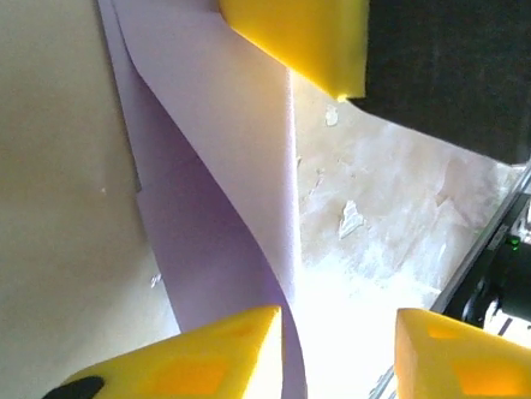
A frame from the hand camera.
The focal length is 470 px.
**How far is the fingertip position from the sheet @ (200, 142)?**
49 millimeters

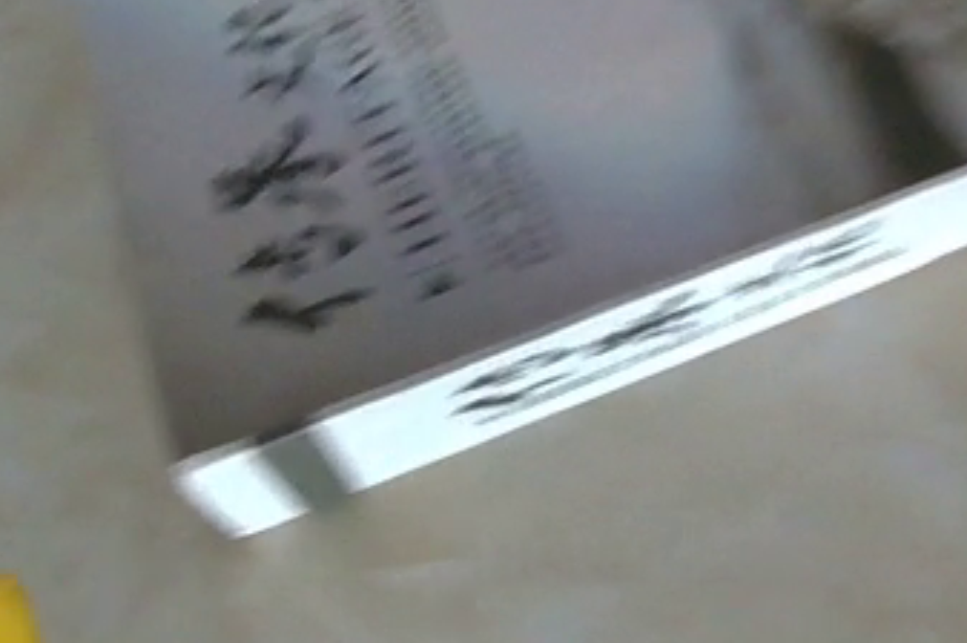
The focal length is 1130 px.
**How far is the fingertip position from the grey-white printed booklet @ (644, 76)?**
157 millimeters

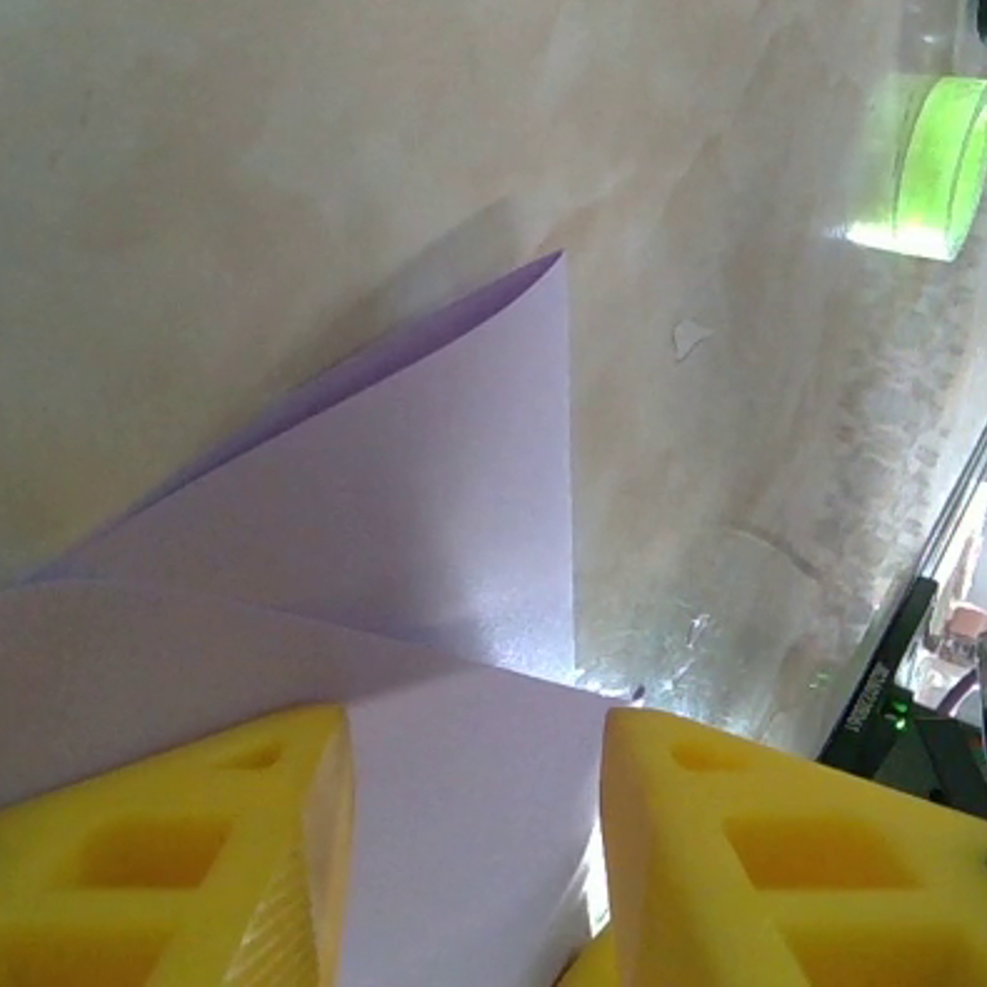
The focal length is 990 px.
**How far is the fingertip position from the paper @ (433, 488)?**
28 millimeters

